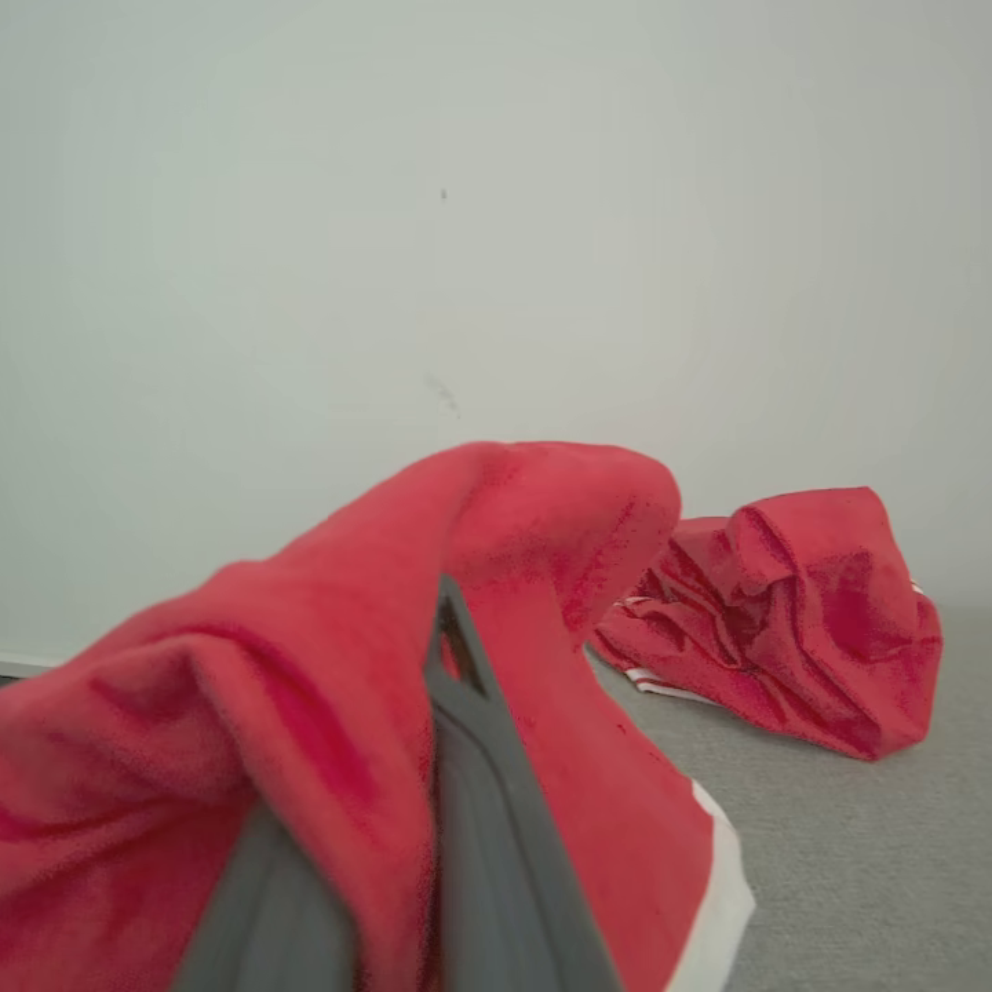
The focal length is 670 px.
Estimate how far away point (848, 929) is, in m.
0.260
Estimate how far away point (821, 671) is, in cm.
33.4
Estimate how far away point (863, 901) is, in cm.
27.0
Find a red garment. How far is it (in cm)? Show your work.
Position in the image: (775, 617)
Endpoints: (748, 721), (821, 490)
Span in the image = √((821 - 748)² + (721 - 490)²) = 242 px
Real span ≈ 12.5 cm
Distance = focal length × real span / span in the image = 670 × 12.5 / 242 = 34.6 cm
